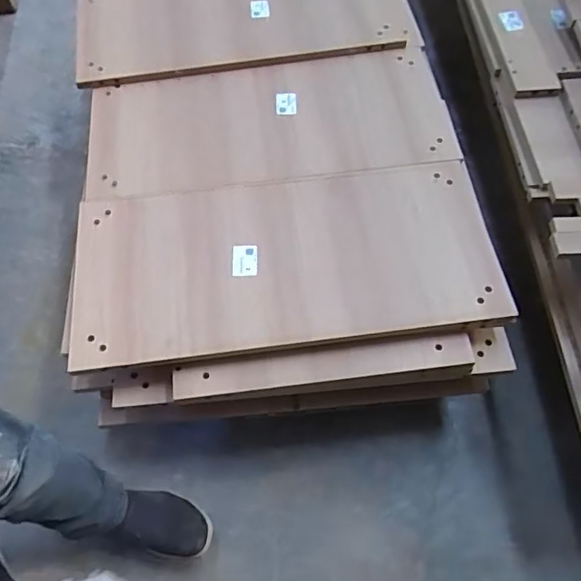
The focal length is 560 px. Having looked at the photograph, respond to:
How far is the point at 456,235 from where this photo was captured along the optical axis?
95.8 cm

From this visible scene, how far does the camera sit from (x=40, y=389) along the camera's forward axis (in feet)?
3.50

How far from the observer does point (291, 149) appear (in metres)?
1.04

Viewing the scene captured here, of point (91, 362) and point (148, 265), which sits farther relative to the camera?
point (148, 265)

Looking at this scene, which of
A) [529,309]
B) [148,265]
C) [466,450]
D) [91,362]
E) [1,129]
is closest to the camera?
[91,362]

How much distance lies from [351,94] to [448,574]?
909mm

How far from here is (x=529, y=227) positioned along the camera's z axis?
3.426ft

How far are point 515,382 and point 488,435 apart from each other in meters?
0.12

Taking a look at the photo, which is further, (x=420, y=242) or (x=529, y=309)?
(x=529, y=309)

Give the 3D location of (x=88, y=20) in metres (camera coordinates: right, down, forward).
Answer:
(-0.445, -0.594, 1.222)

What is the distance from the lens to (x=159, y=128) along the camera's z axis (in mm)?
1073

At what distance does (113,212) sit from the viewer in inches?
38.57

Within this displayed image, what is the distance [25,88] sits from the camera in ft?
4.86

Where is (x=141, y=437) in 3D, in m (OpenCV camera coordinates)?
(-0.277, 0.274, 1.032)

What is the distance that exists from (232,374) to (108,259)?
0.29 m

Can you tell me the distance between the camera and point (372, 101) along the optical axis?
1.12 meters

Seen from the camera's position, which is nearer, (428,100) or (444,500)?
(444,500)

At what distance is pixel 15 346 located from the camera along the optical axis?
112.3cm

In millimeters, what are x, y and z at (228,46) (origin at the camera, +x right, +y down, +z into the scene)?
(-151, -597, 1360)

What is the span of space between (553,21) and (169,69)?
815 mm

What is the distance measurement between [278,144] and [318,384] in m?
0.46

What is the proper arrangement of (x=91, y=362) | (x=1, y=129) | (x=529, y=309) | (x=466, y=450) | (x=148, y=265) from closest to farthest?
(x=91, y=362)
(x=148, y=265)
(x=466, y=450)
(x=529, y=309)
(x=1, y=129)

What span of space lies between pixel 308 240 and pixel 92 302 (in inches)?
14.52
